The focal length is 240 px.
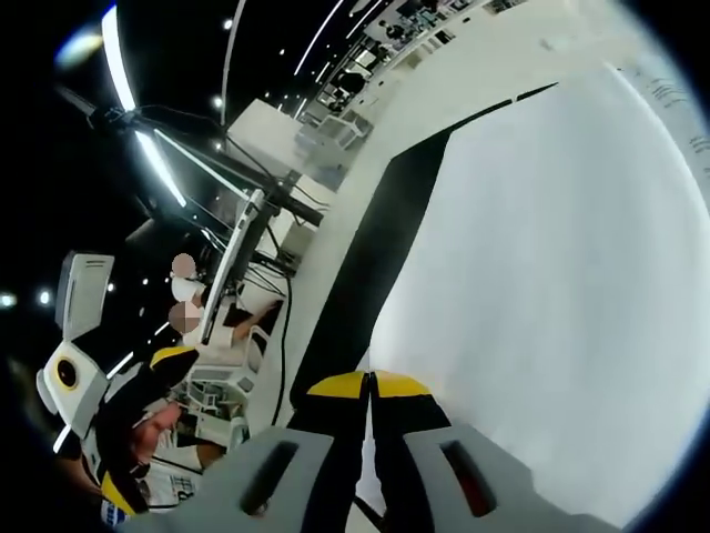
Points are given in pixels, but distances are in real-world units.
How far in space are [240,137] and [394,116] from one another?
14.136ft

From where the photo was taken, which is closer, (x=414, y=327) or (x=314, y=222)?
(x=414, y=327)

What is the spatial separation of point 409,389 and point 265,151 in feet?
14.517

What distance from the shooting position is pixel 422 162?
211 millimetres

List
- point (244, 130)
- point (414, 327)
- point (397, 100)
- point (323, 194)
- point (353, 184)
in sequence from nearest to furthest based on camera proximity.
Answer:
point (414, 327)
point (353, 184)
point (397, 100)
point (323, 194)
point (244, 130)

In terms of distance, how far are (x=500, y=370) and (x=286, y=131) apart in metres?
4.672

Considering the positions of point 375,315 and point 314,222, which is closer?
point 375,315

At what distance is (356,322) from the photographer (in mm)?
177

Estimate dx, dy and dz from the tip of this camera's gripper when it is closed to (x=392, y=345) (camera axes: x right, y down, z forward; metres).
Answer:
(0.012, -0.018, 0.006)

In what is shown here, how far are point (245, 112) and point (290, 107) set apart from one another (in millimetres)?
903

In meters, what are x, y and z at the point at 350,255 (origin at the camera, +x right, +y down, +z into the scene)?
(-0.015, -0.016, 0.247)

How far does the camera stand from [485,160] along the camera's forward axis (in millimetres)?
133

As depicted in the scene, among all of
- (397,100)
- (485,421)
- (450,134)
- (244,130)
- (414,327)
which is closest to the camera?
(485,421)

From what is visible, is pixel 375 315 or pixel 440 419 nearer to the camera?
pixel 440 419

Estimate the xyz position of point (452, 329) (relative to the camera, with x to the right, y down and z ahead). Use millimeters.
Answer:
(41, 27, 103)

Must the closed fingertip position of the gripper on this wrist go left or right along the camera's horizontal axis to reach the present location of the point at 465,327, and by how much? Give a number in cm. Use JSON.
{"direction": "right", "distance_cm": 4.2}

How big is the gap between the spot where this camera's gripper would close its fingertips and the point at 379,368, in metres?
0.009

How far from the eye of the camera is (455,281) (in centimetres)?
11.5

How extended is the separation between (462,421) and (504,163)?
14.2 centimetres

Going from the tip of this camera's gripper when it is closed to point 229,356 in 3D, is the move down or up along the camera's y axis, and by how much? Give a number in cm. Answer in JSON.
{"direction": "down", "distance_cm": 47.7}

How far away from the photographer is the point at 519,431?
0.052m

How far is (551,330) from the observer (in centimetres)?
6.2

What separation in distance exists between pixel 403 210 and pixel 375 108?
2.591m

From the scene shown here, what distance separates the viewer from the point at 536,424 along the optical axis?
0.159ft

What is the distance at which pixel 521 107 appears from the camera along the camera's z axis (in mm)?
113

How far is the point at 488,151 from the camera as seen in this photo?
0.132 metres

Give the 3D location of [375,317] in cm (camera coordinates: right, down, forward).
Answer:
(0.8, 3.2, 16.1)
